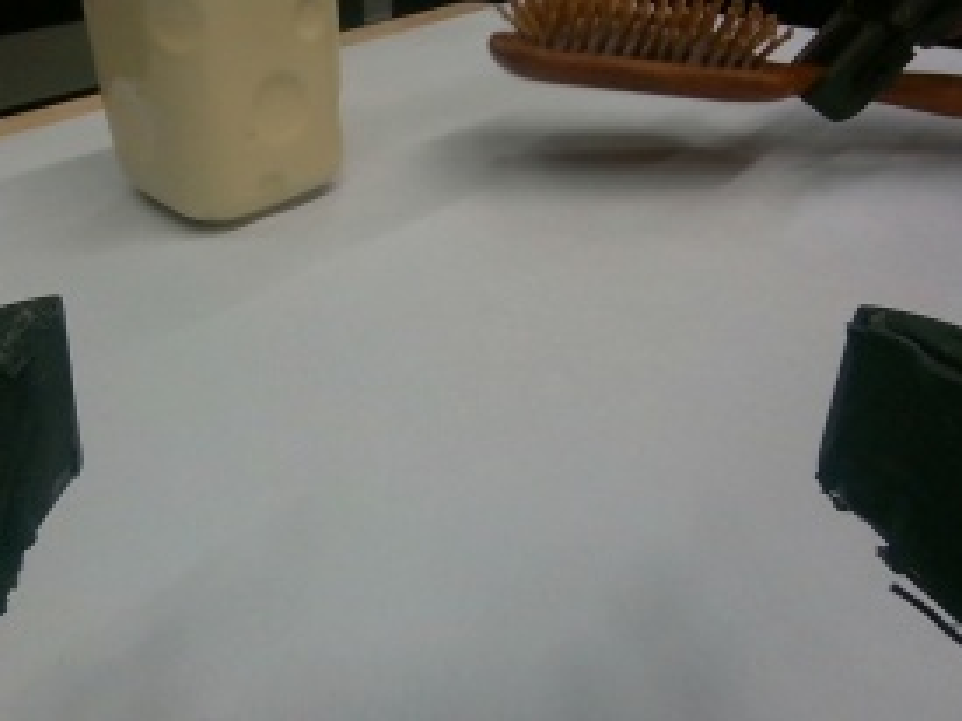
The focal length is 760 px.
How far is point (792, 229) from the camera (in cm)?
30.6
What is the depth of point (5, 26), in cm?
167.7
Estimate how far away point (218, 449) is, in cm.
20.8
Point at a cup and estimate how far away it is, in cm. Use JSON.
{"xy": [211, 54], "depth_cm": 27.4}
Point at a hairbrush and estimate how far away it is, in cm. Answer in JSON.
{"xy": [666, 47], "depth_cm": 32.0}
